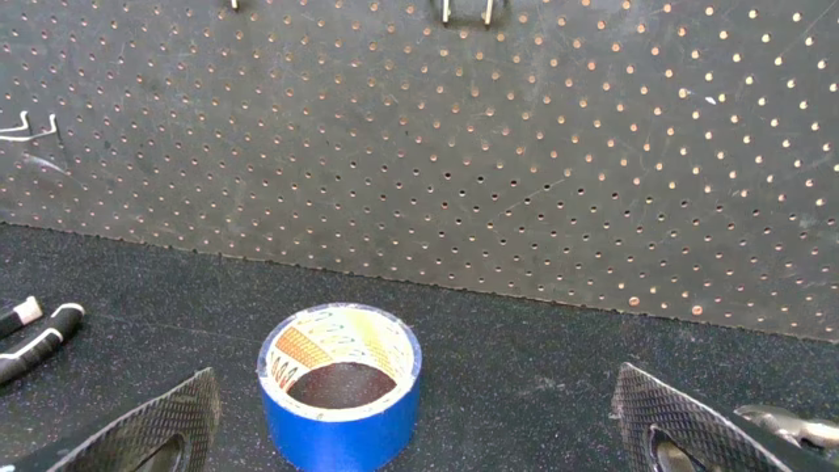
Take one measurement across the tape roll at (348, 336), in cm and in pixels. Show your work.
True size ≈ 8.1 cm
Edge pixels: (261, 386), (417, 386)
Size in the image = 417 - 261 = 156 px
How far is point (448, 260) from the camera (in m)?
0.374
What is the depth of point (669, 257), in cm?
34.2
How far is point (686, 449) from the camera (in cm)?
7.4
